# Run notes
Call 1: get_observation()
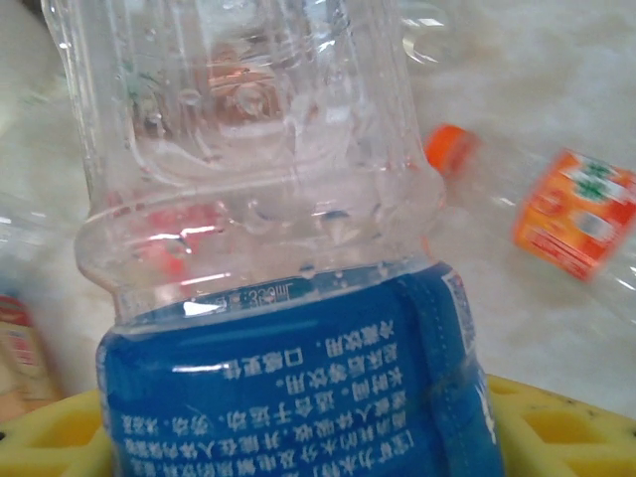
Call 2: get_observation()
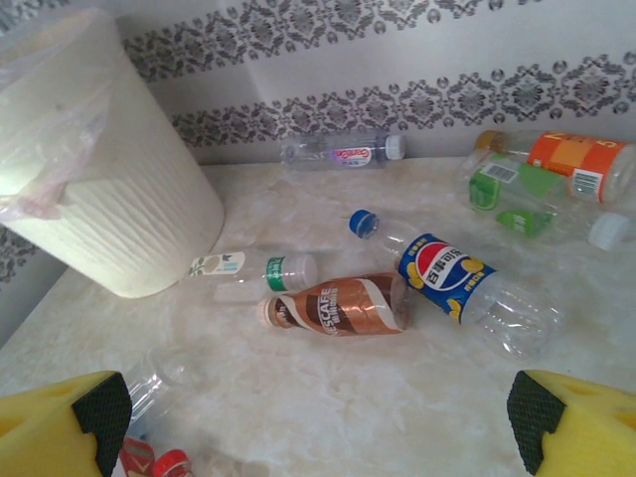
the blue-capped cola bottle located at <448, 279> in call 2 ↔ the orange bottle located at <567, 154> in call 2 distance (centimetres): 18.0
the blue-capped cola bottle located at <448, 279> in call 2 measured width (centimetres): 5.4
